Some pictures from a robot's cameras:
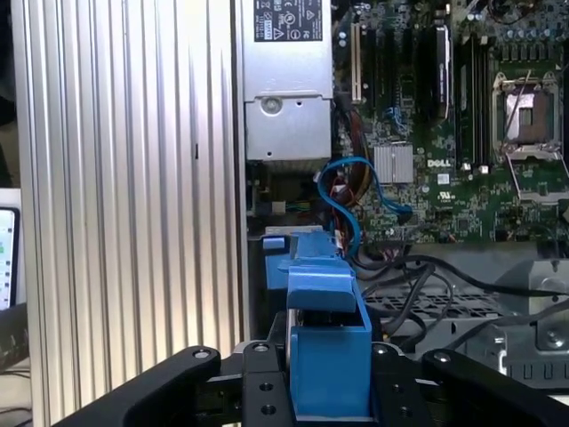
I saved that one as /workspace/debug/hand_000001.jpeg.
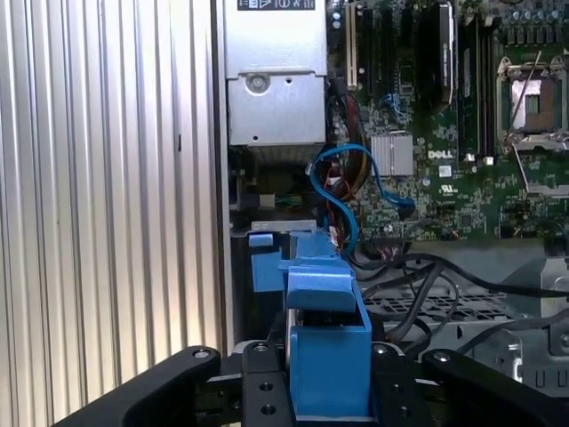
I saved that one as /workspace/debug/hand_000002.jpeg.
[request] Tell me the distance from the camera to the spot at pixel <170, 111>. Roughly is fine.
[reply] 394 mm
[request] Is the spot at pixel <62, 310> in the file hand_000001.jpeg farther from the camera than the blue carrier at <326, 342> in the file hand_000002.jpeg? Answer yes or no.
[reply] yes
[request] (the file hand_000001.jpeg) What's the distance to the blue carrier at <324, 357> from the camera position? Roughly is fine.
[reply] 106 mm
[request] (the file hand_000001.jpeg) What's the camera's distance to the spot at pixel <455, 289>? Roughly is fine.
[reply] 413 mm
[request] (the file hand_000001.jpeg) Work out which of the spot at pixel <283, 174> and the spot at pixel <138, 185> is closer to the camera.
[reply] the spot at pixel <283, 174>
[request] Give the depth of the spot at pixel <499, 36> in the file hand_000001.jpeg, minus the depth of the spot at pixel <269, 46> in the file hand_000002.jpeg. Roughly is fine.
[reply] 170 mm
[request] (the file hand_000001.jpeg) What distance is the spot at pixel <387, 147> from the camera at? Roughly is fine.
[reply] 397 mm
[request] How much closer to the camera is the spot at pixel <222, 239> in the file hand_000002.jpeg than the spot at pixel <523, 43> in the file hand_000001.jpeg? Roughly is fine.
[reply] 170 mm
